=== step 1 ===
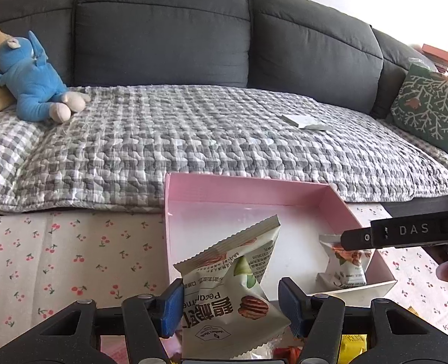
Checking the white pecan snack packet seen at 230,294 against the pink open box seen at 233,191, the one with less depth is the white pecan snack packet.
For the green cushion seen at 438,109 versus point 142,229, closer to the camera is point 142,229.
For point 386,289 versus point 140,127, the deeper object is point 140,127.
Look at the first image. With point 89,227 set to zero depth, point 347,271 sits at -6.8 cm.
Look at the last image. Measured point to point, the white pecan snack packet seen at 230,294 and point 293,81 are 90.3 cm apart.
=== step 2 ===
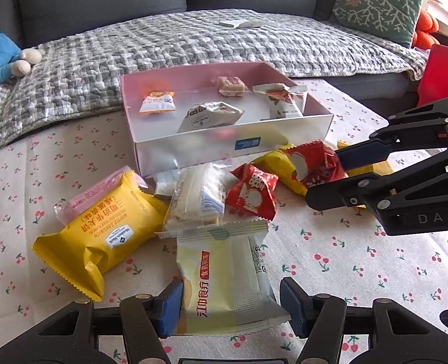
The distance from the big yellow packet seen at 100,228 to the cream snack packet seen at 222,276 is 11.4 cm.
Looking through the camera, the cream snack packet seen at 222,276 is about 13.6 cm away.
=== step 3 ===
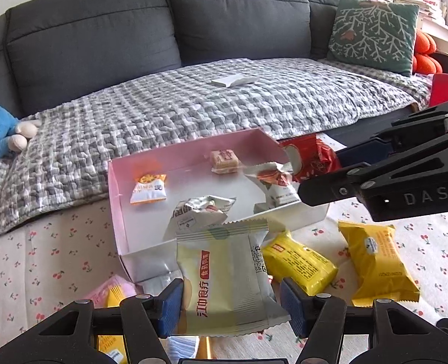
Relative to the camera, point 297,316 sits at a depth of 9.8 cm.
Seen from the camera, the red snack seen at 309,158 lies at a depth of 17.9 cm.
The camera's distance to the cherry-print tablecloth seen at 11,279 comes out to 27.7 cm.
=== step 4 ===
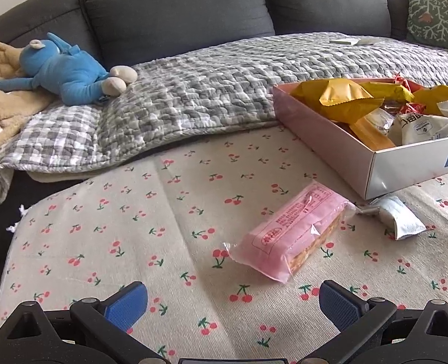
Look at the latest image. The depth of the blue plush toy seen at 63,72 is 51.5 cm.
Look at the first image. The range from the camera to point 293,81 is 89.8 cm.
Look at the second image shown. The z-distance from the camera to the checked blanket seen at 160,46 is 47.4 cm.
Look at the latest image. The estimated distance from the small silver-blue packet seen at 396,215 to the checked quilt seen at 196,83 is 32.0 cm.
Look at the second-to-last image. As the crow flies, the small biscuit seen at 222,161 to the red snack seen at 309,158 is 24.6 cm.
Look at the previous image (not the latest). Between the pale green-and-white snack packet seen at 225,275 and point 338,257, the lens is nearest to the pale green-and-white snack packet seen at 225,275.
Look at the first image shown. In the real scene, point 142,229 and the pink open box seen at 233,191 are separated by 13.7 cm, point to point.
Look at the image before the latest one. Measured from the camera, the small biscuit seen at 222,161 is 41.8 cm away.
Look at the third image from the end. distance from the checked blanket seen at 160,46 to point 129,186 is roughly 35.9 cm
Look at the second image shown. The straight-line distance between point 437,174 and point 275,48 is 49.0 cm.
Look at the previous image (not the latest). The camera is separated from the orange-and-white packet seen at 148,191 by 37.6 cm.
